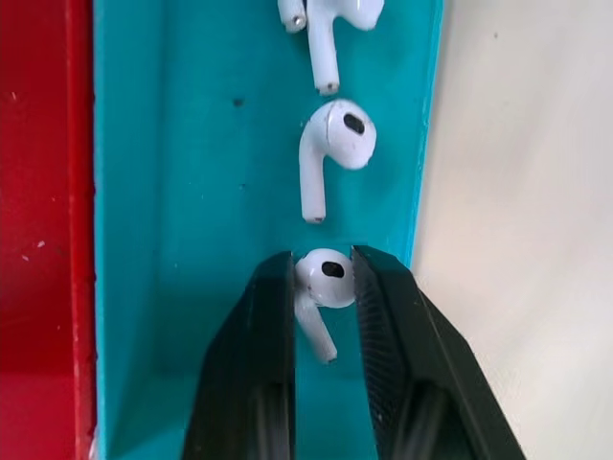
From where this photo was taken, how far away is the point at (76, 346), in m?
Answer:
Looks like 0.081 meters.
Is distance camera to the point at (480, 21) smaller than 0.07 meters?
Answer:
nope
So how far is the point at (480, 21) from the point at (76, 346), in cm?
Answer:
Somewhere around 13.6 centimeters.
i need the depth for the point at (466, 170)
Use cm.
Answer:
Somewhere near 11.8 centimeters.
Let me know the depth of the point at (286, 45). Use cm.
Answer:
About 10.2 centimeters from the camera.
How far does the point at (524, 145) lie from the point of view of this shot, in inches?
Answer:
4.8 inches or so.
